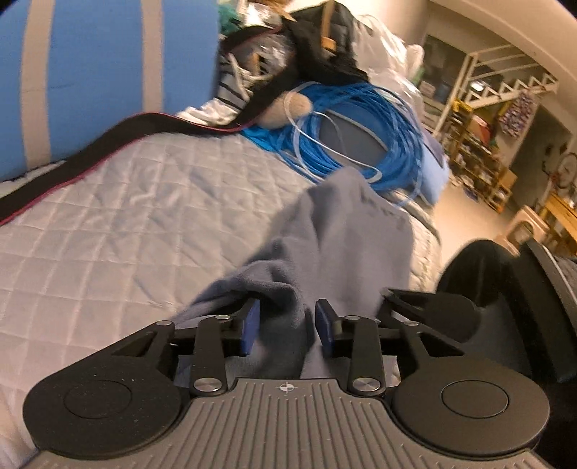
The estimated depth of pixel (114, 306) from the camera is 188 mm.
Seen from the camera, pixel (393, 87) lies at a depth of 720 mm.
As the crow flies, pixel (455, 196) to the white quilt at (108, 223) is 3133 mm.
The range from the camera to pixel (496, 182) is 2493 mm.
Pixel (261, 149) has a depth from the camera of 503 mm.
